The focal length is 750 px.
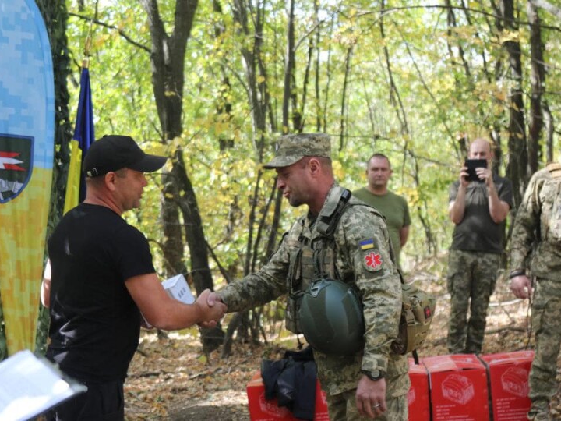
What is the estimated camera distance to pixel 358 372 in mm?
3406

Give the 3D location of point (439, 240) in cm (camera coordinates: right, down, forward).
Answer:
(597, 112, 2810)

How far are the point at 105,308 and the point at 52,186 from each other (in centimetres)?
227

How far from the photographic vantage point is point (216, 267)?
399 inches

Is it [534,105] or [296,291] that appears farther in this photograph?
[534,105]

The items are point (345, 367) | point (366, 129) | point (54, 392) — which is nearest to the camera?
point (54, 392)

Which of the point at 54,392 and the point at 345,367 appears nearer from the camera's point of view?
the point at 54,392

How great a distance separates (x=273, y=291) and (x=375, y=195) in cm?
343

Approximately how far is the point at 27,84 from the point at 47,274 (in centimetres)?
148

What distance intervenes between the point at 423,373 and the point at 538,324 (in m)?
0.86

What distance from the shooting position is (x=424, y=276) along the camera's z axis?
15457 millimetres

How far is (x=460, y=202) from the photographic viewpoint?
7030 mm

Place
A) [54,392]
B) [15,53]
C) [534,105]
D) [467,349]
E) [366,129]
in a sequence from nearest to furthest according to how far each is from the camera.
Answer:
[54,392] → [15,53] → [467,349] → [534,105] → [366,129]

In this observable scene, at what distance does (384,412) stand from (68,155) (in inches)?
116

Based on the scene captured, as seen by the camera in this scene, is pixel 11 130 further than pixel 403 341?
Yes

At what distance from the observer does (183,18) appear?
8506 millimetres

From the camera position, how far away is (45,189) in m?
4.61

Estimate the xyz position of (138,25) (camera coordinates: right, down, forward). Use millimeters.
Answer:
(-2482, -3230, 13165)

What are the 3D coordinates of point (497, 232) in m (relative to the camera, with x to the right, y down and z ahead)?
(2.05, 0.21, 7.08)

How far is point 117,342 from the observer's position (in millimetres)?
2983

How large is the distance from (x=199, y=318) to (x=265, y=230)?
19.1 feet

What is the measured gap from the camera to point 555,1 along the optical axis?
38.3 feet

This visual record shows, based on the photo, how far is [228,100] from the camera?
9.47m
